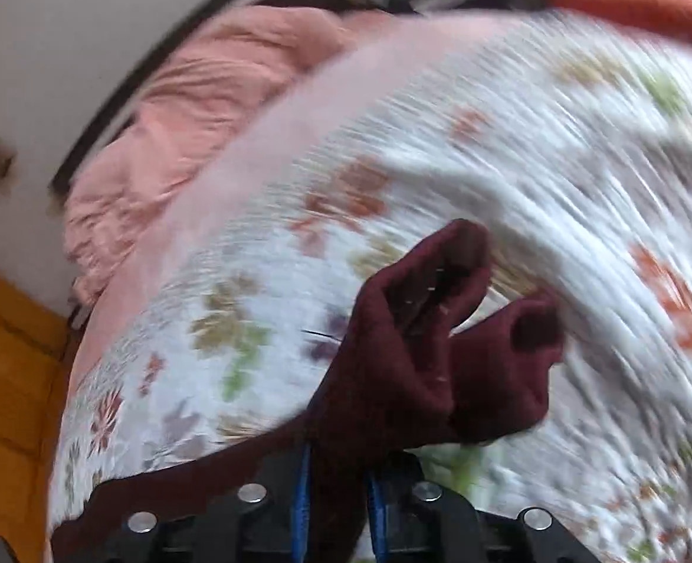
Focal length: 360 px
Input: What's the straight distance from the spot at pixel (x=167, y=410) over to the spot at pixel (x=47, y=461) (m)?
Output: The Euclidean distance from the spot at pixel (x=167, y=410) to the spot at pixel (x=47, y=461) measures 1.839 m.
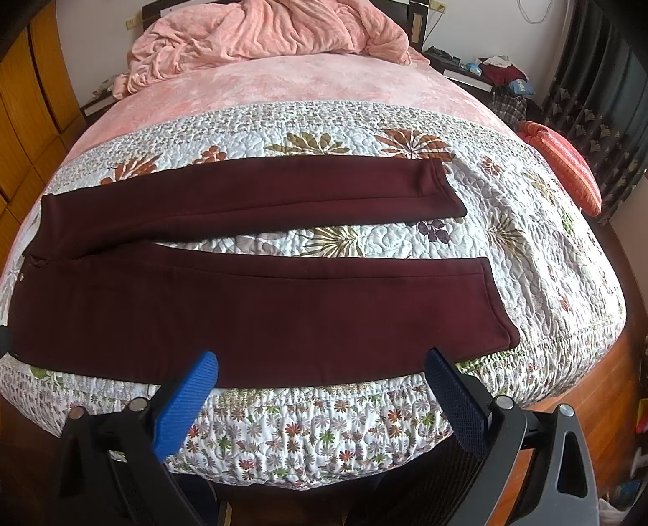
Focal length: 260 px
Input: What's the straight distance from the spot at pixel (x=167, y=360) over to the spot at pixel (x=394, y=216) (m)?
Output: The Euclidean distance from the spot at pixel (x=167, y=360) to the spot at pixel (x=394, y=216) measures 0.334 m.
